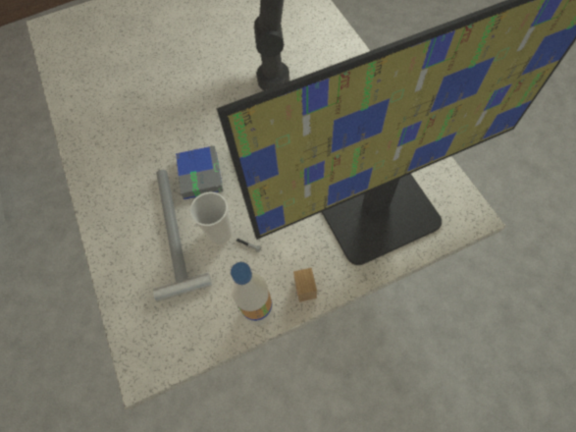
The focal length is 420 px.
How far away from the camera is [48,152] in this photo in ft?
6.795

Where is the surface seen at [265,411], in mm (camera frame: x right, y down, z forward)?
(-82, 708, 1509)

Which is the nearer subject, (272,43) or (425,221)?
(425,221)

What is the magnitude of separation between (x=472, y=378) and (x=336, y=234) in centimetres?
104.0

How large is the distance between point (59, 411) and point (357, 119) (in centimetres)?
161.1

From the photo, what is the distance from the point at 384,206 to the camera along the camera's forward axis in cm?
87.6

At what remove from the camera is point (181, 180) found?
36.08 inches

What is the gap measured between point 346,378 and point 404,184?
927mm

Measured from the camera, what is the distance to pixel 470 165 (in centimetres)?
192.1

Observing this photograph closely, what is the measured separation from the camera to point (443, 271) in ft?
5.596

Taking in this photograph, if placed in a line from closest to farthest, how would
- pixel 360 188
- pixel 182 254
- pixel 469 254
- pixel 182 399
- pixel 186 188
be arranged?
pixel 360 188 → pixel 182 254 → pixel 186 188 → pixel 182 399 → pixel 469 254

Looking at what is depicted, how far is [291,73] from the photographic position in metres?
1.078

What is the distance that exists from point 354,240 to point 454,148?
0.849 ft

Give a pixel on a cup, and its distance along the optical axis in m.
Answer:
(211, 213), 0.857 m

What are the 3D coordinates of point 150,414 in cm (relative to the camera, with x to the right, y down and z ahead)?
(-50.1, 72.4, 152.4)

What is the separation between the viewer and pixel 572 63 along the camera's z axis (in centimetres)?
216.3

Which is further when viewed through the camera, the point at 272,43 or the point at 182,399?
the point at 182,399

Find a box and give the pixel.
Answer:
(198, 172)

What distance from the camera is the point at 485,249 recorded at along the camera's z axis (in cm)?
173.7

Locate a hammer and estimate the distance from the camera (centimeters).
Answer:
(176, 248), 84.9 centimeters

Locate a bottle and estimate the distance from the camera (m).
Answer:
(251, 295), 0.653 m
